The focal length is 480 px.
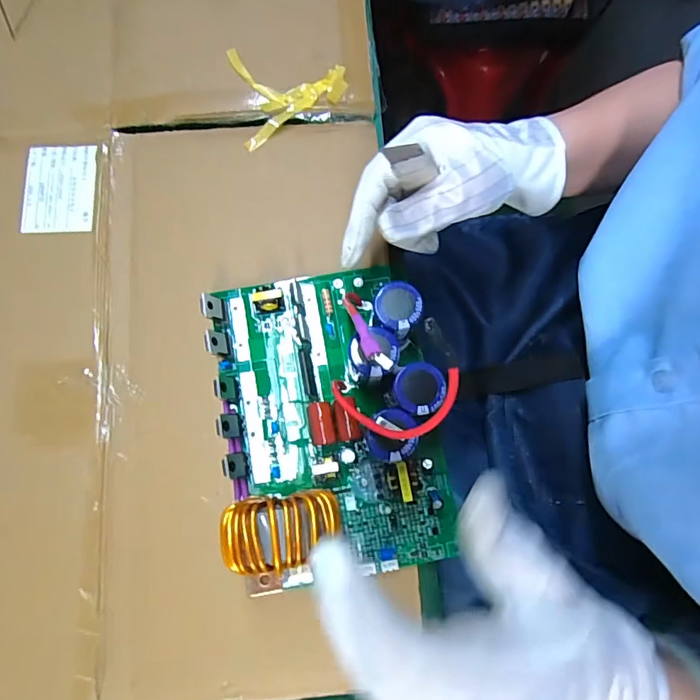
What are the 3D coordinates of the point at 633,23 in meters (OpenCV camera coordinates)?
(0.762, -0.878, 1.295)

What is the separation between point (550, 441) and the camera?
0.379m

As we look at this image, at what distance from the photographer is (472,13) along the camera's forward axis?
676 mm

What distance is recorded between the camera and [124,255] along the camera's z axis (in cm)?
34.4

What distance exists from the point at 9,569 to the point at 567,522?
1.244ft

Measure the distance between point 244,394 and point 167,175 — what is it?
7.00 inches

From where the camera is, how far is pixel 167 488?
0.316m

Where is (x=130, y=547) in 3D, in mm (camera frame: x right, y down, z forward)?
(-140, 126, 308)

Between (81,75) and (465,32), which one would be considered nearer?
(81,75)

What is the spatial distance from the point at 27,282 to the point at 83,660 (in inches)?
9.87

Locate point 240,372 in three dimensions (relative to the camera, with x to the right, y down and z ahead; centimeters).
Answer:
(-7.4, 1.5, 32.4)

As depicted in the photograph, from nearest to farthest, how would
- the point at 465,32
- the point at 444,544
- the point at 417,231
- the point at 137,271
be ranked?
the point at 417,231 < the point at 444,544 < the point at 137,271 < the point at 465,32

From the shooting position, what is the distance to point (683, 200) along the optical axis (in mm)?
289

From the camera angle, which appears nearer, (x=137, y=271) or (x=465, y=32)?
(x=137, y=271)

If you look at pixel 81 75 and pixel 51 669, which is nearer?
pixel 51 669

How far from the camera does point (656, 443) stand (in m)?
0.275

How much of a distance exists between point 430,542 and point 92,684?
223mm

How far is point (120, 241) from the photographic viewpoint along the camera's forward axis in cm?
34.7

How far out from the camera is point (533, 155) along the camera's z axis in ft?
0.984

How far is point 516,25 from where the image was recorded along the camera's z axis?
2.210 ft

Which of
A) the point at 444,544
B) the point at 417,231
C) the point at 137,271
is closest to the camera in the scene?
the point at 417,231

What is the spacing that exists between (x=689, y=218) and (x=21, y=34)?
0.497 m

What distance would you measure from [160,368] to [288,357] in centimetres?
8.8
